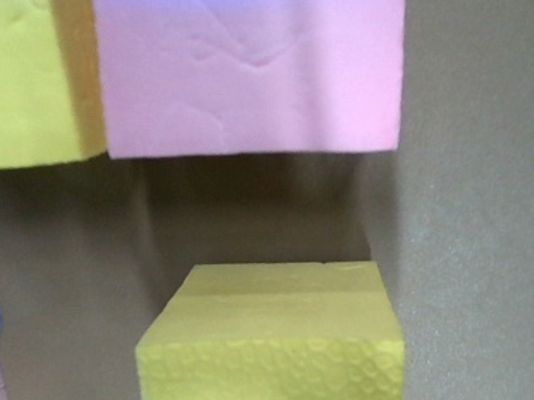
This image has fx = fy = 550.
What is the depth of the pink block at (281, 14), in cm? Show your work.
Physical size ≈ 6.2 cm
Edge pixels: (96, 14), (403, 14)
Size in the image = 403 - 96 = 307 px
Depth = focal length × physical size / size in the image = 550 × 6.2 / 307 = 11.1 cm
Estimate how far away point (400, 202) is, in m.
0.18
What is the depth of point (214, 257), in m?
0.18
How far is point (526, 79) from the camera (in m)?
0.17
